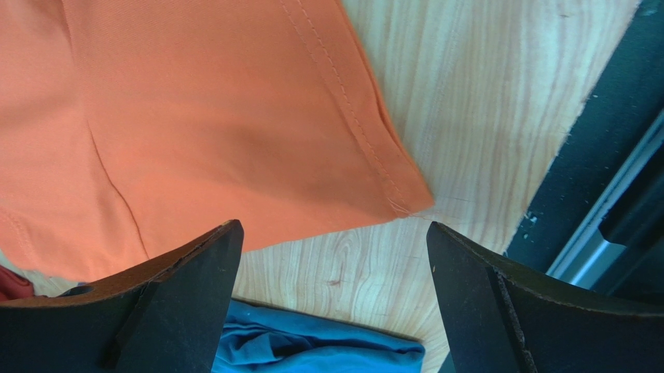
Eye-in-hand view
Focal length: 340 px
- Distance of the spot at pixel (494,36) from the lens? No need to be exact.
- Close to 5 in.
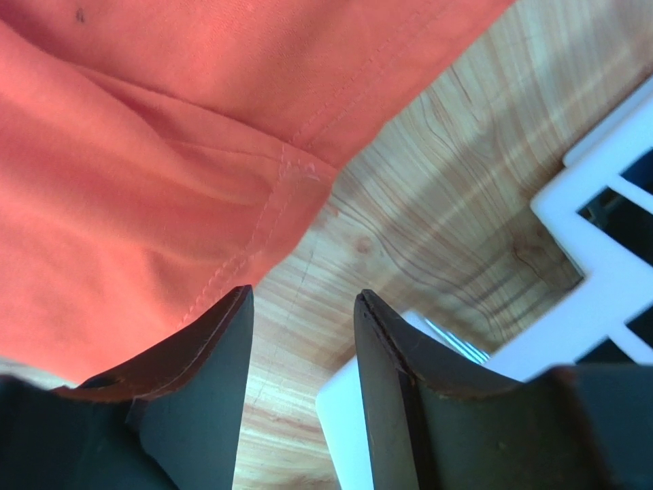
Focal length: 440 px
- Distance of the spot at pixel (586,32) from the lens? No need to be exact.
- Close to 7 in.
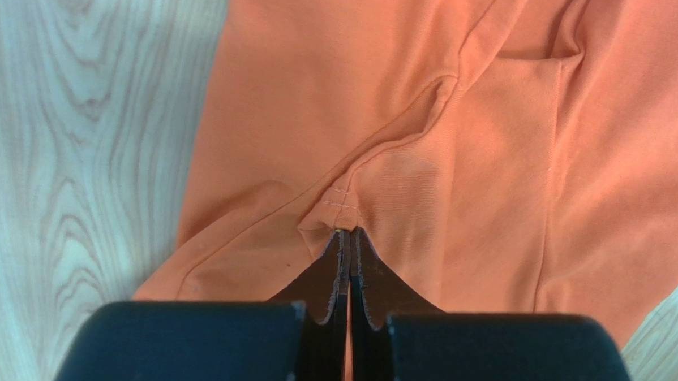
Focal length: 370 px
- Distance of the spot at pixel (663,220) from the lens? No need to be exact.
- Close to 6 in.
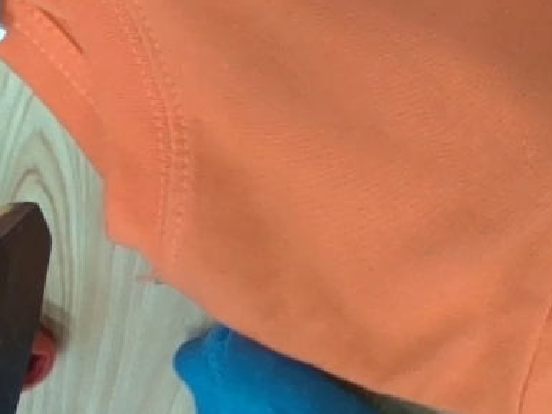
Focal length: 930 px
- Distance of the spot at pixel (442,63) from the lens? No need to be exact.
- Close to 8 in.
